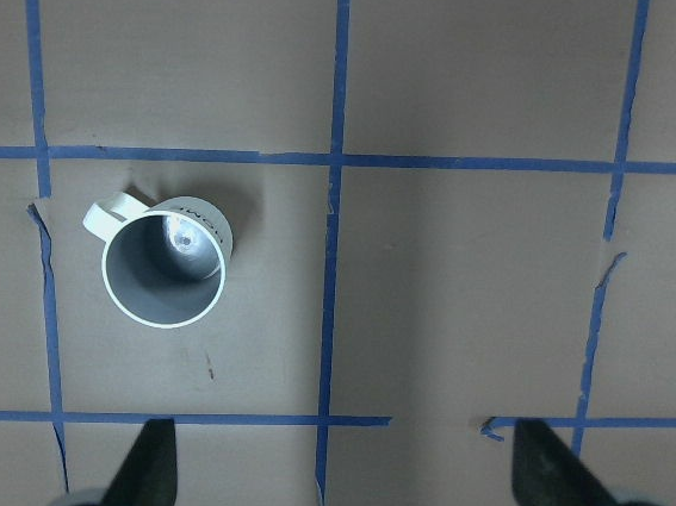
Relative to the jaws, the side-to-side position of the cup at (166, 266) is 0.126 m left.
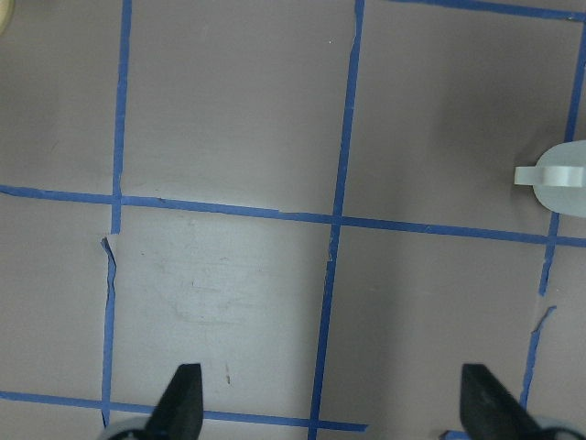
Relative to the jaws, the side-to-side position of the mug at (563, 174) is 0.223 m right.
